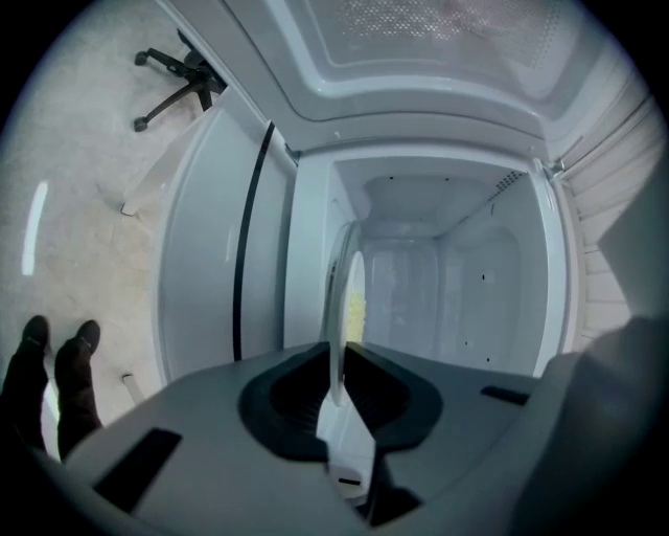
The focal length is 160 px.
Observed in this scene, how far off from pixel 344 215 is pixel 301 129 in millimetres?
85

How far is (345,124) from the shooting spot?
82 mm

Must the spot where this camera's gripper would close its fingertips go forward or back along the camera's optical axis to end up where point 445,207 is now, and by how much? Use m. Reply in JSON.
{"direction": "forward", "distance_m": 0.070}

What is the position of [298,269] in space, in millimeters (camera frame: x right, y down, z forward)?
(-26, 4, 107)

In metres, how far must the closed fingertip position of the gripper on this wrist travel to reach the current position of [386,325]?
0.248

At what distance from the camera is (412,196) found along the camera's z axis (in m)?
0.171

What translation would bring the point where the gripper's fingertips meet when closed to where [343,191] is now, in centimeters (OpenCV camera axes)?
(0.0, -12.4, 3.5)

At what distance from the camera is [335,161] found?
0.109 metres

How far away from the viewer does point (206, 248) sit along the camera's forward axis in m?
0.073

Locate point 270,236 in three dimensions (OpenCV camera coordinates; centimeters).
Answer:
(-5.0, -2.1, 11.5)

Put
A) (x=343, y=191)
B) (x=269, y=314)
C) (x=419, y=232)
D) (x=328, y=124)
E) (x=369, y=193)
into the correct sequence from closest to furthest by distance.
(x=328, y=124) → (x=269, y=314) → (x=343, y=191) → (x=369, y=193) → (x=419, y=232)

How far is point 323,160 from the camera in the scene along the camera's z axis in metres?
0.109

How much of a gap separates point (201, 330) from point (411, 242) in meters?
0.348

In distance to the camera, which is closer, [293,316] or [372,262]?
[293,316]

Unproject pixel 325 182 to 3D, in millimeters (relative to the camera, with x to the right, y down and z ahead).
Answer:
(-7, -61, 110)

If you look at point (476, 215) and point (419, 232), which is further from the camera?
point (419, 232)

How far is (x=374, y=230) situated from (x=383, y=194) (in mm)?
128

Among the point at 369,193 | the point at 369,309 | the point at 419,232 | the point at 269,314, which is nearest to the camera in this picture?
the point at 269,314

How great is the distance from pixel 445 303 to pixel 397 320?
4.16 inches

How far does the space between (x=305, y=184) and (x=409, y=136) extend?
3.28 inches

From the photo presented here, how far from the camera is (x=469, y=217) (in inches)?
6.99

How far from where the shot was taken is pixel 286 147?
10.5 cm

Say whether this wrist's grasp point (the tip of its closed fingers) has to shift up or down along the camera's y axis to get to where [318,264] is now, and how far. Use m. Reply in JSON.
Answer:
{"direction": "up", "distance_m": 0.053}

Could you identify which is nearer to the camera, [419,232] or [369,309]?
[419,232]

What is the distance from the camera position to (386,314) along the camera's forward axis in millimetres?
322

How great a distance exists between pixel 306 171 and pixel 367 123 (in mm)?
57

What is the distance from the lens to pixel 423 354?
0.948 feet
